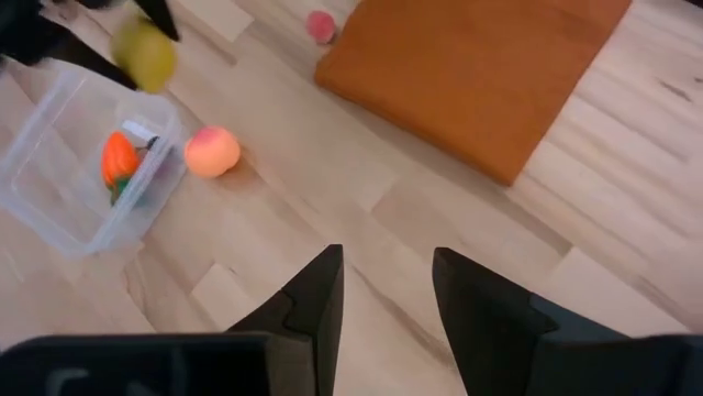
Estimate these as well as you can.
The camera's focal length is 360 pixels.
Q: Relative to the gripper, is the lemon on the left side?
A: yes
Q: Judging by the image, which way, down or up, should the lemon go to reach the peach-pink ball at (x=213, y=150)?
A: down
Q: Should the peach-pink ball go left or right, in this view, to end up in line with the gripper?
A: right
